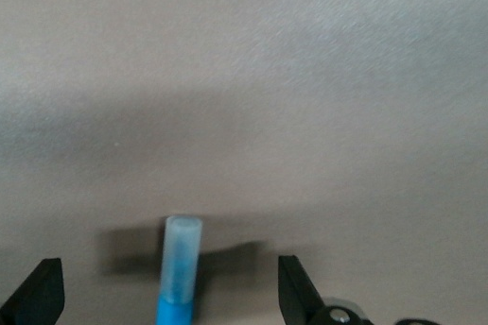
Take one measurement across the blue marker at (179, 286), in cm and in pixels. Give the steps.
True size: about 1.4 cm
Edge pixels: (160, 284), (193, 288)
Apparent size = sqrt((193 - 160)^2 + (288 - 284)^2) = 33 px
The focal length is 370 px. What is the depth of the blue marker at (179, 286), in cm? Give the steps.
Distance = focal length * true size / apparent size = 370 * 1.4 / 33 = 15.7 cm
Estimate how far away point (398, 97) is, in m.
0.155
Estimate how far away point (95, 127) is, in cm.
16.0
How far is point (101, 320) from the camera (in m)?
0.172
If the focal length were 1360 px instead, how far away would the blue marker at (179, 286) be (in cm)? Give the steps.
Distance = focal length * true size / apparent size = 1360 * 1.4 / 33 = 57.7 cm
